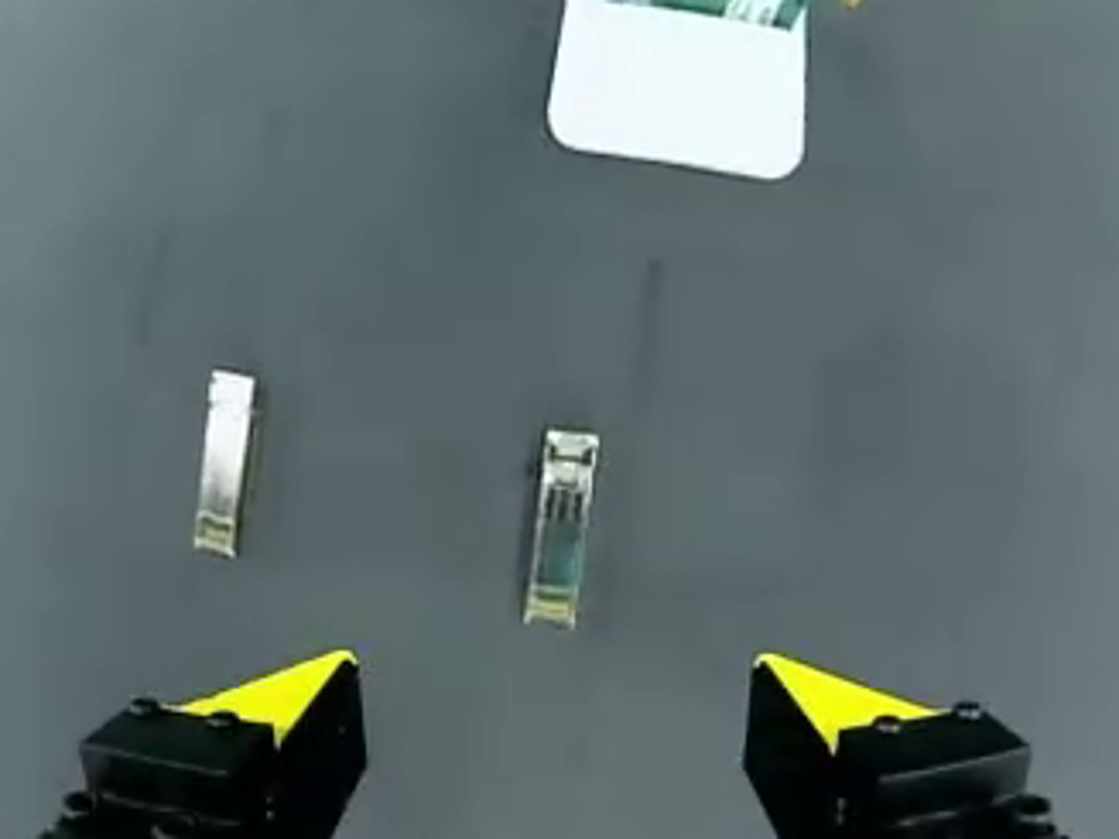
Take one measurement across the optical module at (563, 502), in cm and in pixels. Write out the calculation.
True size ~ 5.8 cm
Opposite edges: (547, 622), (573, 428)
Size in the image = sqrt((573 - 547)**2 + (622 - 428)**2) = 196 px
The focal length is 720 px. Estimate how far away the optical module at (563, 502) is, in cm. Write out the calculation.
Depth = focal length * true size / size in the image = 720 * 5.8 / 196 = 21.3 cm
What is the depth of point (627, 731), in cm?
20.7
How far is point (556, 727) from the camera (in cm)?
20.7
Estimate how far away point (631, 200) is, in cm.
21.6
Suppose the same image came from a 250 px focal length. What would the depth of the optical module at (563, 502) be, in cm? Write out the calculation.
Depth = focal length * true size / size in the image = 250 * 5.8 / 196 = 7.4 cm
